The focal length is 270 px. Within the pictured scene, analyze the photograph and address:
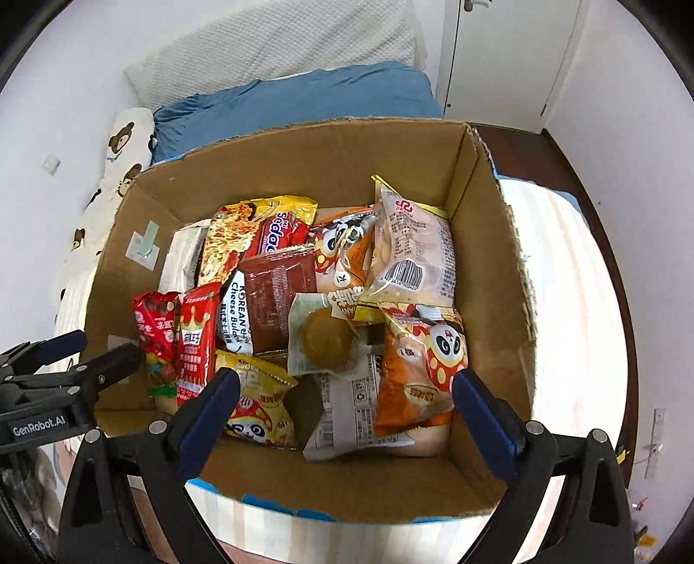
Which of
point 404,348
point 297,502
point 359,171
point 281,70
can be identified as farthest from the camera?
point 281,70

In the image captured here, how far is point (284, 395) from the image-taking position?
0.605ft

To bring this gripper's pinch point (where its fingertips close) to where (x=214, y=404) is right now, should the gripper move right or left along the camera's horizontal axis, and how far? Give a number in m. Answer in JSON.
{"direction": "left", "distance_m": 0.048}

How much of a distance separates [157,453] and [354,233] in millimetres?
181

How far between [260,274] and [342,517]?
16.5 cm

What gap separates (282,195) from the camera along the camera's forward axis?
0.235 metres

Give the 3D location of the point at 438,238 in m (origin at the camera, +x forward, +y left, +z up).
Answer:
(0.185, -0.068, 0.041)

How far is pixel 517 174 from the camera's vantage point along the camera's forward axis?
3.699 feet

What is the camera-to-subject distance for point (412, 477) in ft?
0.460

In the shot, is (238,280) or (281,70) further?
(281,70)

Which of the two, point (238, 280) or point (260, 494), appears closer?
point (260, 494)

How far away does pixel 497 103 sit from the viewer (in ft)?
3.493

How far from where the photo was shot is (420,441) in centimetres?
17.6

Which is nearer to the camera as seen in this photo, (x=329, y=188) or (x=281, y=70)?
(x=329, y=188)

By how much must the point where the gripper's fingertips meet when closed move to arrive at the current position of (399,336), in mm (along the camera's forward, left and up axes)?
(18, -30, 14)

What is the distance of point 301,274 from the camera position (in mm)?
196

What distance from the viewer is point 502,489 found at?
8.8 cm

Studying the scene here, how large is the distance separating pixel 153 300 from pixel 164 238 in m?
0.104

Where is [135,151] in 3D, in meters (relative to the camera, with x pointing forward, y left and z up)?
(0.729, 0.850, 0.585)

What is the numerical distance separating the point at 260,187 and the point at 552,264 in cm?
28.4

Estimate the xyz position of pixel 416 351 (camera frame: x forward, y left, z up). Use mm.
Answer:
(146, -40, -32)

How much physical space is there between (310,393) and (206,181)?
0.208m

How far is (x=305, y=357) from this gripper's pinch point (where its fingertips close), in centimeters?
6.2

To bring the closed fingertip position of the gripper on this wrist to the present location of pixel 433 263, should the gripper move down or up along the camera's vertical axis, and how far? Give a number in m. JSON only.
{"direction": "up", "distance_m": 0.057}

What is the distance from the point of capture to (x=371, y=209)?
0.691 feet

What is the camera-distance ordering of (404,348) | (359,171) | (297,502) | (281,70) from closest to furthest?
1. (297,502)
2. (404,348)
3. (359,171)
4. (281,70)

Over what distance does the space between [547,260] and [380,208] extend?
0.169 metres
